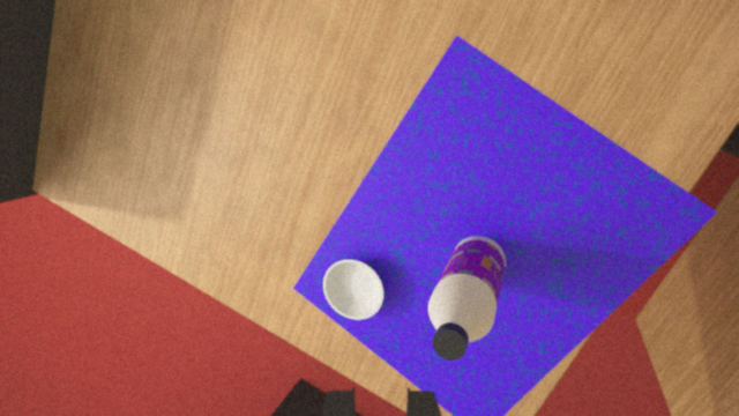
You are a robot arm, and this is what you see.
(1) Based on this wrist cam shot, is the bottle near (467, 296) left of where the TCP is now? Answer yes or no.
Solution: no
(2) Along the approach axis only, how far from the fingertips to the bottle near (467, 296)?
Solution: Still 29.1 centimetres.
